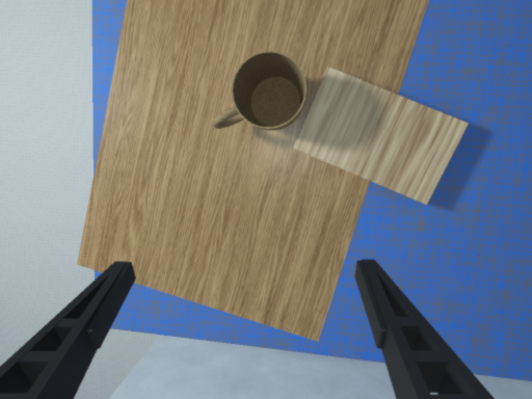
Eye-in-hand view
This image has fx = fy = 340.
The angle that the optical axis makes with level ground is 80 deg.
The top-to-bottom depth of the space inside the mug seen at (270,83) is 0.09 metres.
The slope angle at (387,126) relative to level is 0 deg.
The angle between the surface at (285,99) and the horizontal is 0 deg.
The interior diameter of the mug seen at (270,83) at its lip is 0.08 metres.
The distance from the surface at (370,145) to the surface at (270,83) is 0.15 metres.
